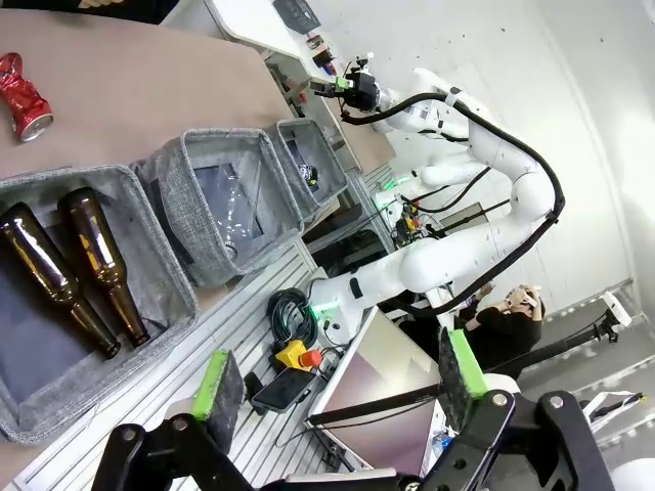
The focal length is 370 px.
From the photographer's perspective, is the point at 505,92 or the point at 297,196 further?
the point at 505,92

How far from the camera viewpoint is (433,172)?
1.97 meters

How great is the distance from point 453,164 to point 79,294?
1943 mm

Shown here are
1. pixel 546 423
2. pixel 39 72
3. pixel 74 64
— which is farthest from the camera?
pixel 74 64

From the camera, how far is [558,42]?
8.543ft

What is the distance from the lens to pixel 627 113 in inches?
80.89

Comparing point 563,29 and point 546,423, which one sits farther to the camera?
point 563,29

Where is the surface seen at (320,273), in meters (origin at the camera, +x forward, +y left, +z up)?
(1.174, 0.021, -0.071)

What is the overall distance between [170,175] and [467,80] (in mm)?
3480

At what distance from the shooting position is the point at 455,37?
3.02 meters

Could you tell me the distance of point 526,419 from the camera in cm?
8.9

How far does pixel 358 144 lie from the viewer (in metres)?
2.12

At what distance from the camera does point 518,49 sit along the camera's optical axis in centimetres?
285.4

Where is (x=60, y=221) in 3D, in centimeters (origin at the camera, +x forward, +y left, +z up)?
(36.5, 32.0, 3.6)

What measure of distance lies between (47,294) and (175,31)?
0.71 meters

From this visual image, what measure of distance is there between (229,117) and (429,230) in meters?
2.14

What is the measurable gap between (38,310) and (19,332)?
0.117ft

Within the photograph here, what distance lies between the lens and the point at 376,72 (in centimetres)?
343.7

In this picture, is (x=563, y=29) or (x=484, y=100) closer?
(x=563, y=29)

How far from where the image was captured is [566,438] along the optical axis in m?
0.07

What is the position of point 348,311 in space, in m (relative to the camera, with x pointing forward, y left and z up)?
(1.015, -0.058, -0.166)

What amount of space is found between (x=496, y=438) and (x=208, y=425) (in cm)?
8.2

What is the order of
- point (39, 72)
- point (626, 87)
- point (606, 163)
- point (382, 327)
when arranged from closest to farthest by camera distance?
point (39, 72), point (382, 327), point (626, 87), point (606, 163)
